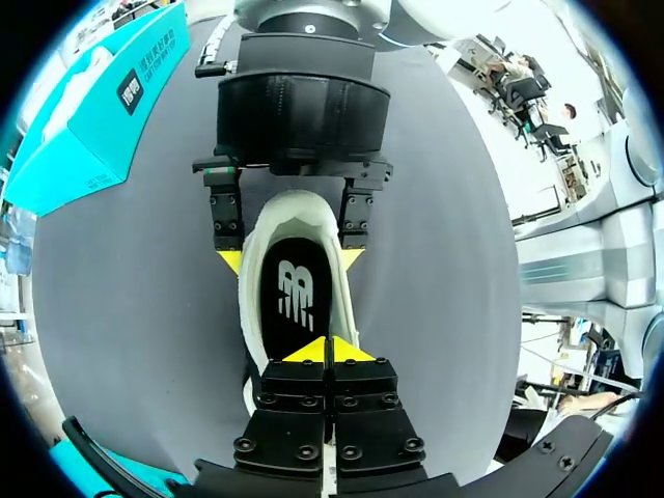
What distance separates point (x=197, y=225) from the camera?
(A) 20.1 centimetres
(B) 11.9 centimetres
Answer: (A)
What's the depth of point (x=398, y=286) in this frame?
(A) 38.0 centimetres
(B) 24.7 centimetres
Answer: (B)
What distance is point (x=153, y=180) from the camera at?
(A) 10.5 centimetres
(B) 19.1 centimetres
Answer: (B)
Say the depth of point (x=426, y=411).
(A) 23.4 centimetres
(B) 35.3 centimetres
Answer: (A)
Range to point (x=222, y=320)?
(A) 40.7 centimetres
(B) 19.4 centimetres
Answer: (B)
How far is point (x=409, y=332) from where the picture was taken?
(A) 12.4 centimetres
(B) 24.3 centimetres
(C) 47.6 centimetres
Answer: (B)
Looking at this photo, what's the depth of point (x=483, y=206)?
(A) 57.7 centimetres
(B) 31.7 centimetres
Answer: (B)
